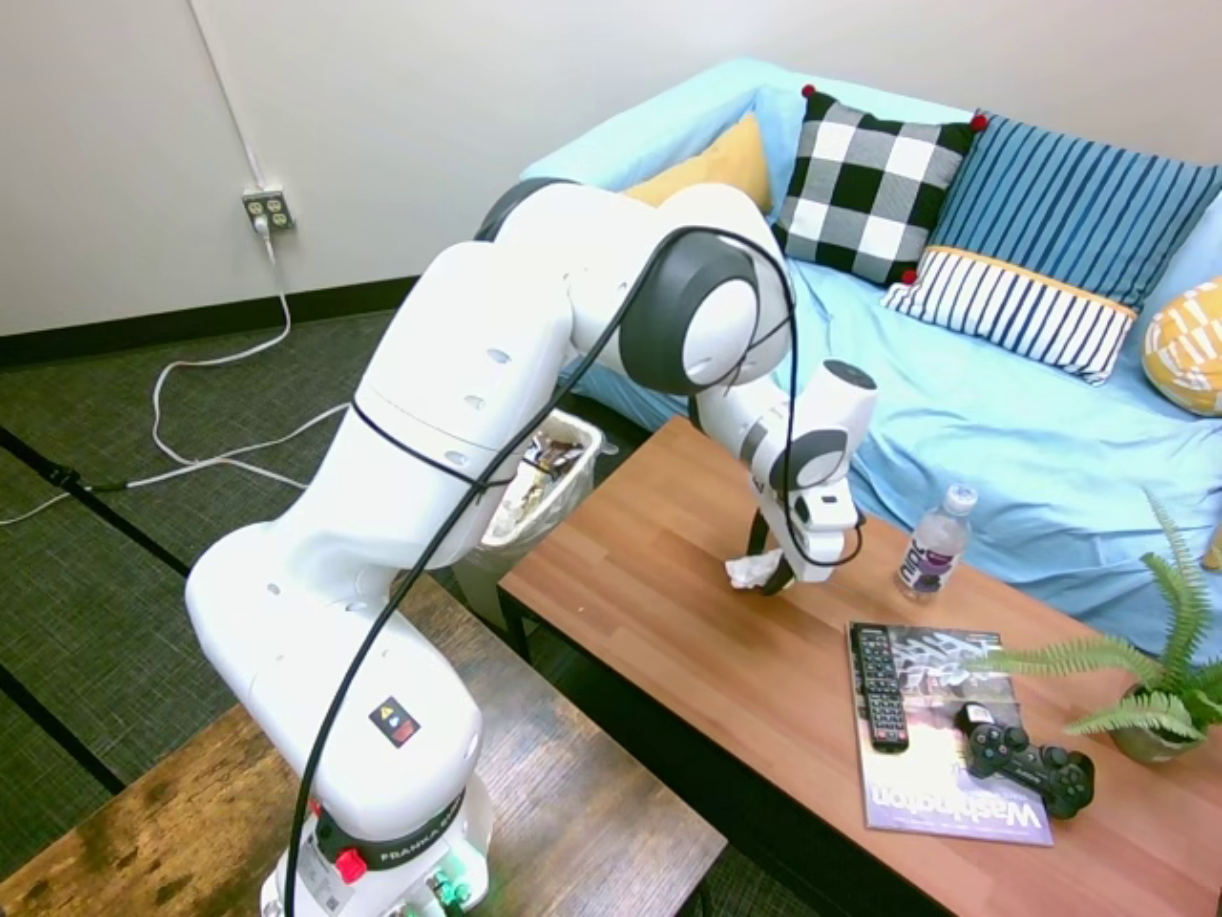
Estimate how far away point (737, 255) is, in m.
0.451
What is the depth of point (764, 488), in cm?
101.1
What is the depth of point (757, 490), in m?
1.032
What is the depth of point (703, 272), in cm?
42.8
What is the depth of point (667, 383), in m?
0.449
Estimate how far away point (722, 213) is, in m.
0.527
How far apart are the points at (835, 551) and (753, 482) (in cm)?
18.4
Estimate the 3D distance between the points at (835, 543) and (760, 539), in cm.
16.6
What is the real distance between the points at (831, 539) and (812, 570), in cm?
4.5
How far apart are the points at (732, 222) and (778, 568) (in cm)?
57.3
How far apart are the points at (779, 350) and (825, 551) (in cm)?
36.0
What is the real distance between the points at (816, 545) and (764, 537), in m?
0.163
